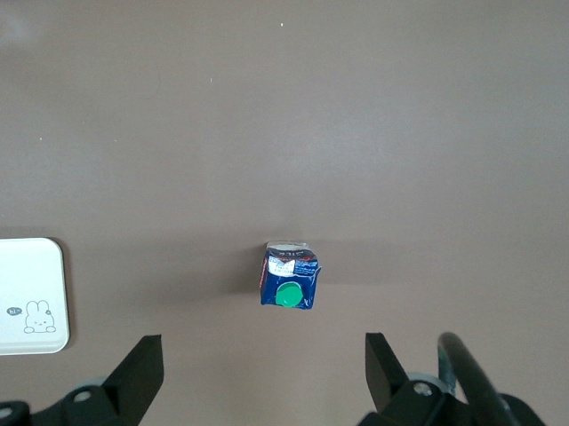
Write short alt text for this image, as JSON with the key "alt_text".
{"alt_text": "A small blue carton with a green cap on a plain grey-beige surface, with a white rounded object bearing a bunny drawing at left and black gripper fingers at the bottom."}
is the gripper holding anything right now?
No, it's empty.
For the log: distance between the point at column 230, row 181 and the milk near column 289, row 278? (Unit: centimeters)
26.0 centimetres
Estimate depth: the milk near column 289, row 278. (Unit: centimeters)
43.3 centimetres
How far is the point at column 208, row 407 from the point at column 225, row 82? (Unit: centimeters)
62.0 centimetres
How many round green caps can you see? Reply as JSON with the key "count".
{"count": 1}
